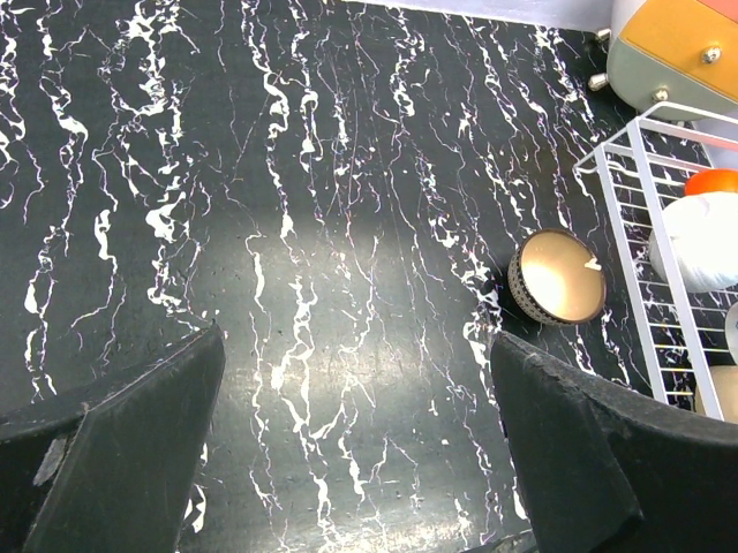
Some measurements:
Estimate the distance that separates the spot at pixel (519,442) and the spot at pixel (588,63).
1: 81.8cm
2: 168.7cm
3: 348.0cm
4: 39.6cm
1
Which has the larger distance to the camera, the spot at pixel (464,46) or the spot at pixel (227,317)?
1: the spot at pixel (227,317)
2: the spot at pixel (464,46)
2
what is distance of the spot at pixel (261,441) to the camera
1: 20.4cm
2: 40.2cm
2
